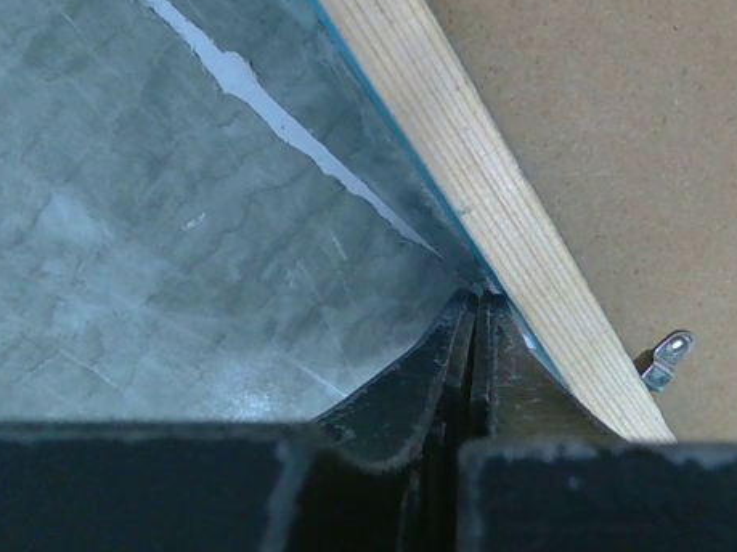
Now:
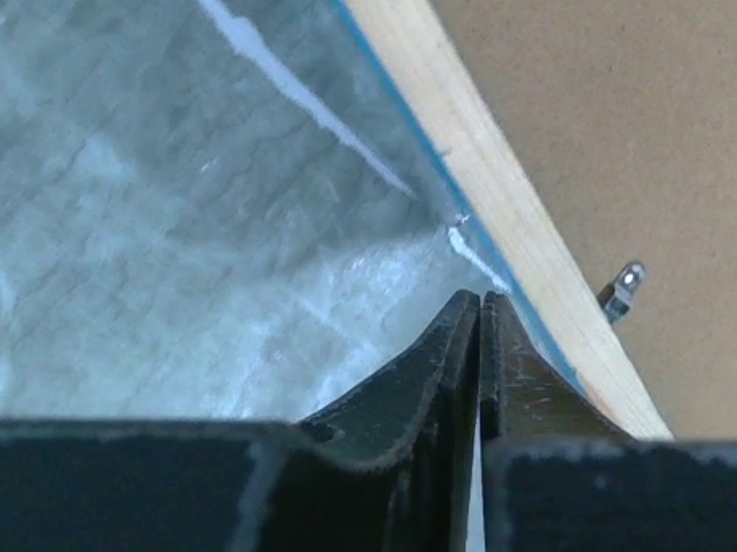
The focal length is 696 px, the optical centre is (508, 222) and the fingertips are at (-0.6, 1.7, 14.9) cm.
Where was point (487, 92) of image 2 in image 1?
[513, 142]
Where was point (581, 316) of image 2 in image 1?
[618, 387]
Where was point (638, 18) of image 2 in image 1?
[706, 59]
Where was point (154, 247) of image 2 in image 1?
[134, 315]
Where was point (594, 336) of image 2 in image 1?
[632, 408]
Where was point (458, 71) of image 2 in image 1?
[480, 118]
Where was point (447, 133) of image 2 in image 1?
[465, 188]
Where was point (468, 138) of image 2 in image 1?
[490, 194]
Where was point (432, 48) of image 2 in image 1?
[449, 91]
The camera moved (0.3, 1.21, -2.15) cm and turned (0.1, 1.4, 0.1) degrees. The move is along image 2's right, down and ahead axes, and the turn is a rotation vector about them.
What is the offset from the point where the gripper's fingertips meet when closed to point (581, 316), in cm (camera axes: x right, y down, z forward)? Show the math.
Same point in image 1: (618, 387)
Lens distortion: small
Without the rotation = (618, 387) rotated by (-0.1, -1.4, -0.1) degrees = (601, 388)
Shift in y = 388 - 316 = 72 px
Pixels from centre = 388 - 222 = 166 px
Depth = (focal length * move down - pixels from centre * move ahead) / shift = (696 * 1.21 - 166 * (-2.15)) / 72 = (842.16 - (-356.9)) / 72 = 1199.06 / 72 = 16.7 cm
Right of the camera = (x - centre x) * depth / focal length = (581 - 508) * 16.7 / 696 = 1.8 cm
Down from the camera = (y - centre y) * depth / focal length = (316 - 222) * 16.7 / 696 = 2.3 cm
From the fingertips = (right, down, depth) - fingertips = (1.8, 2.3, 16.7) - (-0.6, 1.7, 14.9) = (2.4, 0.6, 1.8) cm
Between the fingers? maybe
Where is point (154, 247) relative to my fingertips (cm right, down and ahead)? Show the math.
Same point in image 1: (134, 315)
Lens distortion: small
Without the rotation = (134, 315) rotated by (-0.1, -1.4, -0.1) degrees = (112, 318)
Shift in y = 318 - 247 = 71 px
Pixels from centre = 318 - 222 = 96 px
Depth = (focal length * move down - pixels from centre * move ahead) / shift = (696 * 1.21 - 96 * (-2.15)) / 71 = (842.16 - (-206.4)) / 71 = 1048.56 / 71 = 14.8 cm
Right of the camera = (x - centre x) * depth / focal length = (154 - 508) * 14.8 / 696 = -7.5 cm
Down from the camera = (y - centre y) * depth / focal length = (247 - 222) * 14.8 / 696 = 0.5 cm
From the fingertips = (right, down, depth) - fingertips = (-7.5, 0.5, 14.8) - (-0.6, 1.7, 14.9) = (-6.9, -1.2, -0.1) cm
Between the fingers? no
